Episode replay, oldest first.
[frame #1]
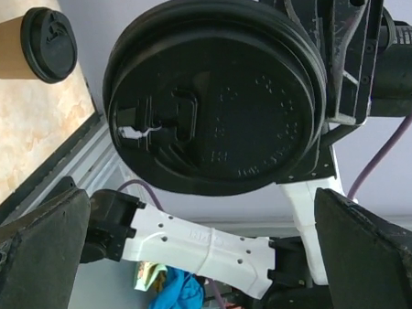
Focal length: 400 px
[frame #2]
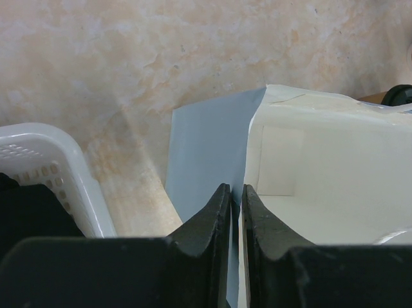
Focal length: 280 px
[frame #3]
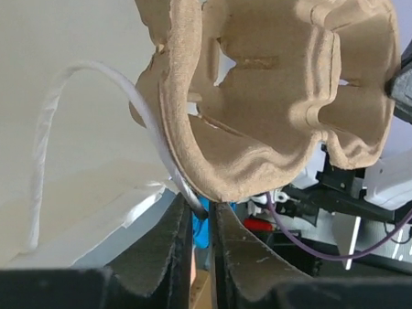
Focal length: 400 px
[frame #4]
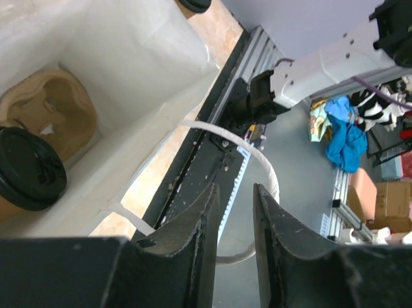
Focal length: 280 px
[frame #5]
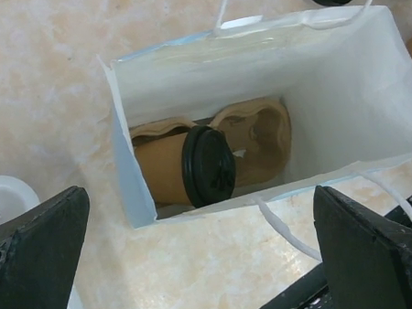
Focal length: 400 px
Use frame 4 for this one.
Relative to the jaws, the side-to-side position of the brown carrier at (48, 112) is 10 inches left.
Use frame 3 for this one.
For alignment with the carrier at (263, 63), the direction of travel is right.
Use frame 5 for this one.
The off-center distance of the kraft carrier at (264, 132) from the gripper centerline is 3 inches right.
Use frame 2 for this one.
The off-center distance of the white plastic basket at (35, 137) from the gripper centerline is 7 inches left.
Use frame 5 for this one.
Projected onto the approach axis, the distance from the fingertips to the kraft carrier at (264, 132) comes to 10 inches.
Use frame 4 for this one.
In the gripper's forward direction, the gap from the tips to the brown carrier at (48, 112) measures 8 inches.
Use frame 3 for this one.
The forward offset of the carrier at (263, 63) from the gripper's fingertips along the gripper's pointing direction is 3 inches.
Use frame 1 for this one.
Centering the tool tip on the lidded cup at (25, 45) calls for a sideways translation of 8 inches left.
